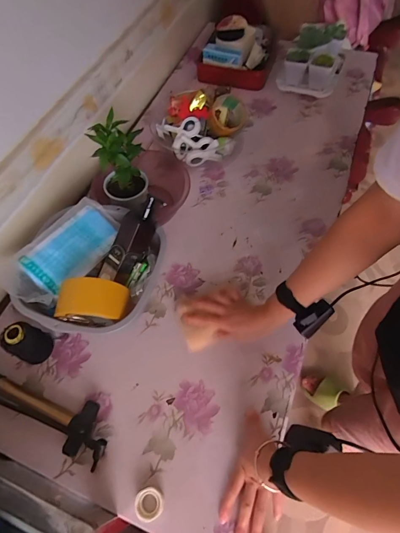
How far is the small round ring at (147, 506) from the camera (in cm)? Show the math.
Endpoints: (148, 486), (148, 522)
Actual size ≈ 5.6 cm
Apparent size = 522 − 486 = 36 px
Focal length ≈ 340 px
Depth = focal length × actual size / apparent size = 340 × 5.6 / 36 = 52.9 cm
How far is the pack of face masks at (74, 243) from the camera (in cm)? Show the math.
Endpoints: (17, 294), (108, 213)
Actual size ≈ 23.9 cm
Apparent size = √((108 − 17)² + (294 − 213)²) = 122 px
Depth = focal length × actual size / apparent size = 340 × 23.9 / 122 = 66.6 cm
